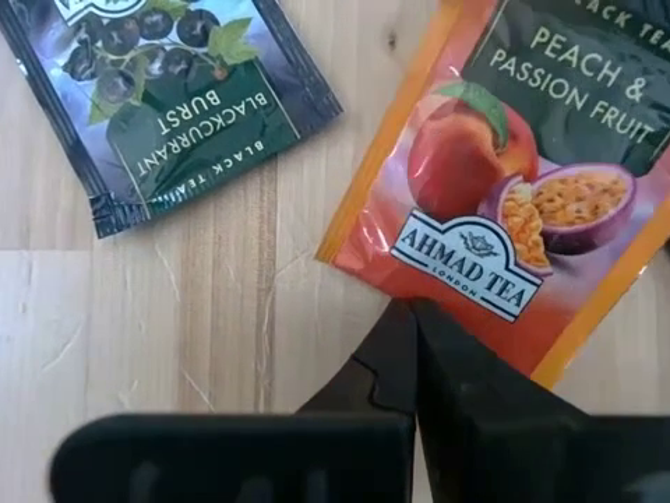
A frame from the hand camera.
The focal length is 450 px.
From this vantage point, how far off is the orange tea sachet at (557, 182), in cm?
Roughly 9.0 cm
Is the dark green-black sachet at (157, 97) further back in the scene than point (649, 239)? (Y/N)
Y
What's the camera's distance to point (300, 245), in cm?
Roughly 11.3 cm
